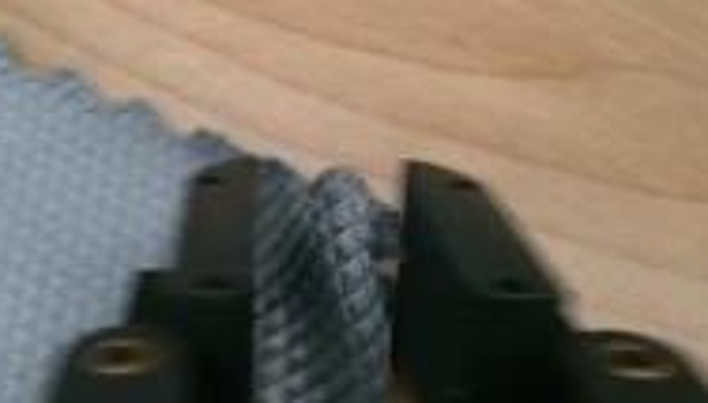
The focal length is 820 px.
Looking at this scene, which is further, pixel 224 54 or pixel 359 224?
pixel 224 54

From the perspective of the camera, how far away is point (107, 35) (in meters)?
0.13

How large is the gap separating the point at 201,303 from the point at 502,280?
2.7 centimetres

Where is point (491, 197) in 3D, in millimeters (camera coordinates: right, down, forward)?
(14, 0, 90)

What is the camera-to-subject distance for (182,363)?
6.7 centimetres

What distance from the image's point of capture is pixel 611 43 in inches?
5.49

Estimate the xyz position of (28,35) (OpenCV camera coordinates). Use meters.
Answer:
(-0.054, -0.028, 0.131)

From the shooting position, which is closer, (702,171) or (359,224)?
(359,224)

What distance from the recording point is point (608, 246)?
0.393 ft

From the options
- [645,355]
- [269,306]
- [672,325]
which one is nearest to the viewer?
[645,355]

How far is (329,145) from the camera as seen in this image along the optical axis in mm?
125

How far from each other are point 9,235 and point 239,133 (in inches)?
1.53

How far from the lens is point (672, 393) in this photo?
0.217ft

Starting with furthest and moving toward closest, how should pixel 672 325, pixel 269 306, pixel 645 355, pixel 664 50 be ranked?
pixel 664 50, pixel 672 325, pixel 269 306, pixel 645 355

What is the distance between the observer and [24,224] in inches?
3.84

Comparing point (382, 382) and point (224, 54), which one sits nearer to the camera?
point (382, 382)

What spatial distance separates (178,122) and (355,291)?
0.04 meters

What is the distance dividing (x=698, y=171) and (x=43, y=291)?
0.312 ft

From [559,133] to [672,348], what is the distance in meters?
0.06

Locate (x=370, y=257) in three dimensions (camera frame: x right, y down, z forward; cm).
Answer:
(0.2, 0.6, 9.4)

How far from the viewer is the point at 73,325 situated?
0.09m

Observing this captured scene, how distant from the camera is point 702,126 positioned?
13.2 cm

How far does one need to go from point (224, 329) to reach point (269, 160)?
37 mm
